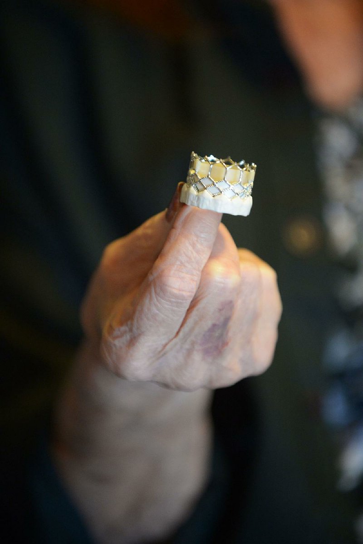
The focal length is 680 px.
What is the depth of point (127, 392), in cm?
37.5
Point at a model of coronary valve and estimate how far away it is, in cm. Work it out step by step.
Location: (219, 185)
Opposite edges: (186, 178), (251, 191)
Apparent span = sqrt((251 - 186)**2 + (191 - 178)**2) = 66 px
Physical span ~ 2.7 cm
Depth = focal length * physical span / apparent span = 680 * 2.7 / 66 = 27.8 cm
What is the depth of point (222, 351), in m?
0.304
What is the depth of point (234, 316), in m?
0.303
